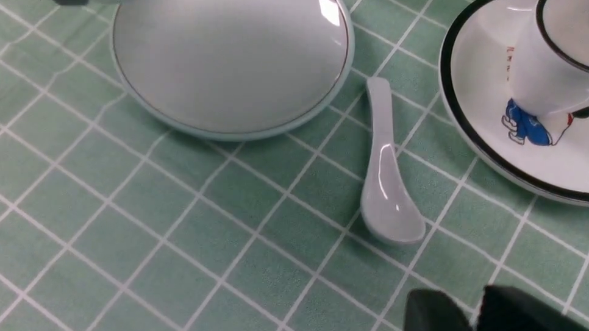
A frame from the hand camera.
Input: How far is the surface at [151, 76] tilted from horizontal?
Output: 13 deg
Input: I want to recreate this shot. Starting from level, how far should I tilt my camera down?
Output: 63 deg
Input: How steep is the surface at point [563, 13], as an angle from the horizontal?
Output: 22 deg
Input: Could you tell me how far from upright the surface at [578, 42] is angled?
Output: 83 deg
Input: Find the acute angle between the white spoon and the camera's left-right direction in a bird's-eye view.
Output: 83 deg
